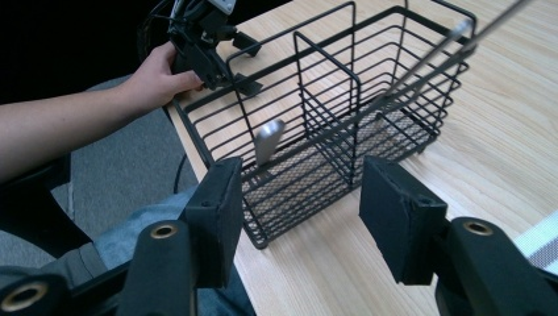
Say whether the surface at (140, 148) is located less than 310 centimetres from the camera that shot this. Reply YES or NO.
YES

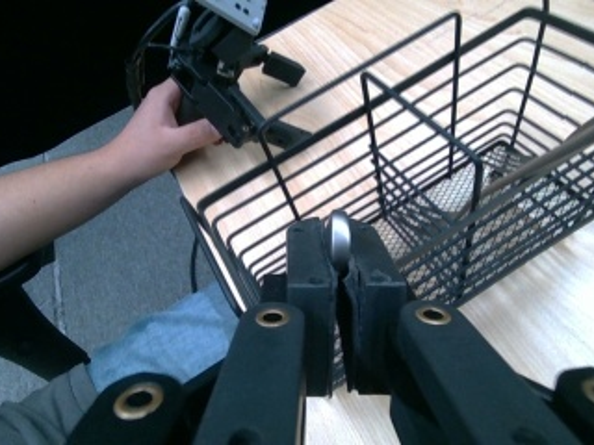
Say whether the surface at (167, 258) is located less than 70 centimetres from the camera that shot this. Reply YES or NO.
NO

